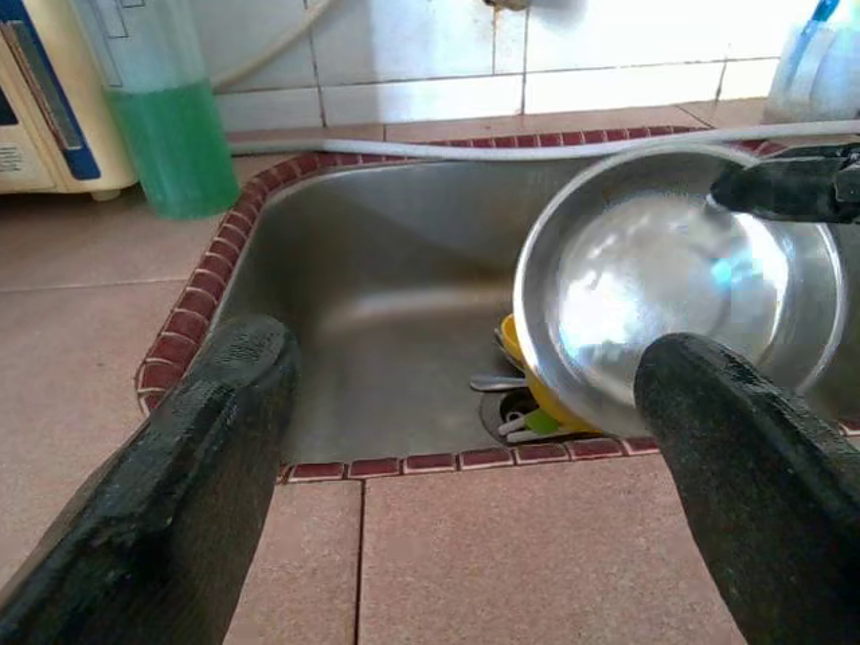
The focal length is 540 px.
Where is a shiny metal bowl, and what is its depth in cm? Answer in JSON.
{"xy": [632, 258], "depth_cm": 29.1}
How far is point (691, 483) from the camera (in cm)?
8.4
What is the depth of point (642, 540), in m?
0.161
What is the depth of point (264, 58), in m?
0.467
